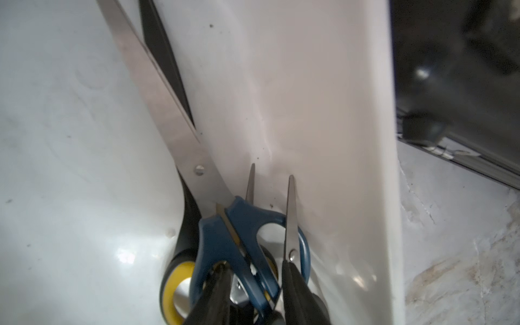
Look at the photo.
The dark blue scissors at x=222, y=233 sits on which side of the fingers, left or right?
Left.
